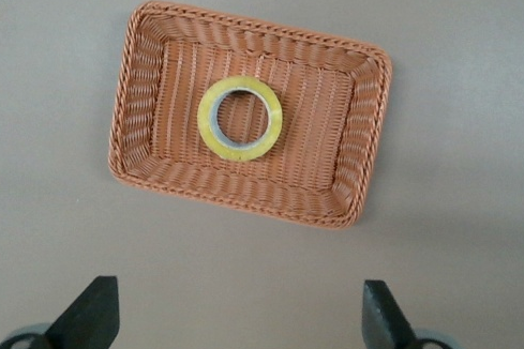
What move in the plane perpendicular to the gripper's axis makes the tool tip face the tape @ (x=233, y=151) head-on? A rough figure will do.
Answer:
left: 4 cm / up: 2 cm
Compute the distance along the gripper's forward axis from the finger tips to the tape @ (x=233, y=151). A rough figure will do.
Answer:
39 cm
